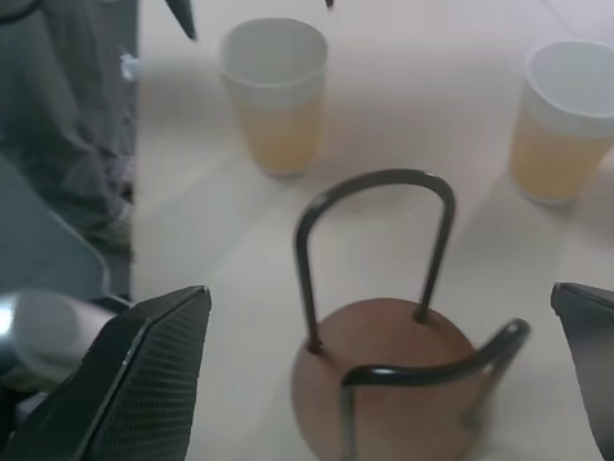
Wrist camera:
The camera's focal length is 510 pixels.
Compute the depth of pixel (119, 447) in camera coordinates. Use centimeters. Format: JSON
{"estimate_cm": 6.2}

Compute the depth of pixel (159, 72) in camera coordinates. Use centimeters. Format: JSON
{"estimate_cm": 44.6}

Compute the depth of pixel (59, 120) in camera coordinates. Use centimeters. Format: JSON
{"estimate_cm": 91.1}

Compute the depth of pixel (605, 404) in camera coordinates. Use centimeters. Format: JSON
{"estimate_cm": 8.0}

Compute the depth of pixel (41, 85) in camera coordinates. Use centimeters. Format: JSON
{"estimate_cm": 85.2}

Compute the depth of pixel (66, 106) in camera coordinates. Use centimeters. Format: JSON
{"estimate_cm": 91.6}

